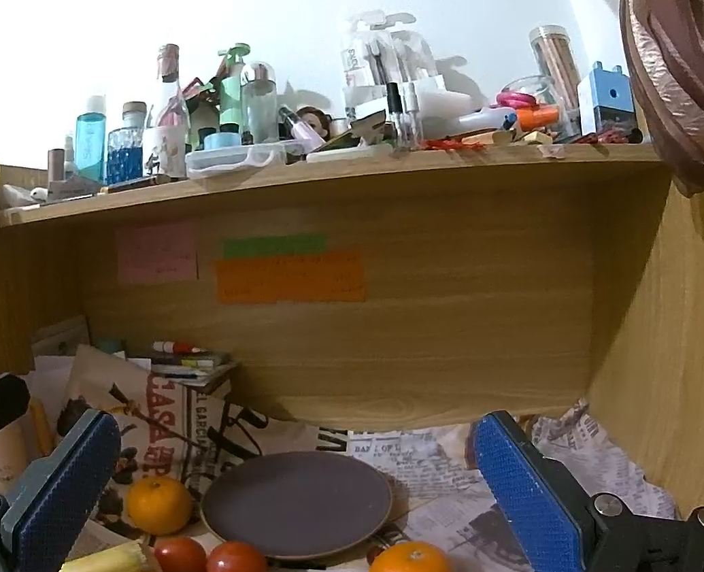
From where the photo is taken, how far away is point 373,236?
541 millimetres

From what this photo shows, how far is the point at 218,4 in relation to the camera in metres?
0.534

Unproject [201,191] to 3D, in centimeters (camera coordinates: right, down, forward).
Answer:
(-12.8, -8.2, 33.7)

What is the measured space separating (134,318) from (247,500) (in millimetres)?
358

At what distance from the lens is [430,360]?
0.548m

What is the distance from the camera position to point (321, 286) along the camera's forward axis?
558 mm

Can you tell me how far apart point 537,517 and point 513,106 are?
0.361m

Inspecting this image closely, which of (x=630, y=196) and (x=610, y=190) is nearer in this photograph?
(x=630, y=196)

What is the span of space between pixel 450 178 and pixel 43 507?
1.225ft

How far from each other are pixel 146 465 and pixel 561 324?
573 millimetres

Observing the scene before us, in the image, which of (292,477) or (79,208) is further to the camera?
(292,477)

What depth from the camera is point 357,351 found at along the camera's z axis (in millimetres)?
560

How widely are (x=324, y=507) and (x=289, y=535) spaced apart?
59 mm

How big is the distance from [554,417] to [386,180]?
41.2 cm

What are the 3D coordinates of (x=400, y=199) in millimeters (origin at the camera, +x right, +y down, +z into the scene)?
(64, -111, 530)

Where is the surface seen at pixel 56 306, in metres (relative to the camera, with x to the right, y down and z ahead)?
(-0.459, 0.030, 0.537)

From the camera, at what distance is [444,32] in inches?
19.92

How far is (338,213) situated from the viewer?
0.544 meters

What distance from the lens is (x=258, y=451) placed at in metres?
0.520

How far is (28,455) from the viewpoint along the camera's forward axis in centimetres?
38.6

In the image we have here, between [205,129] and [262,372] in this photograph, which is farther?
[262,372]

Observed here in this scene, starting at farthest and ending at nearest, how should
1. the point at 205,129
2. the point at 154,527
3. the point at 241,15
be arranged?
the point at 241,15
the point at 205,129
the point at 154,527

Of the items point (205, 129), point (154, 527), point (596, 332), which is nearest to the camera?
point (154, 527)
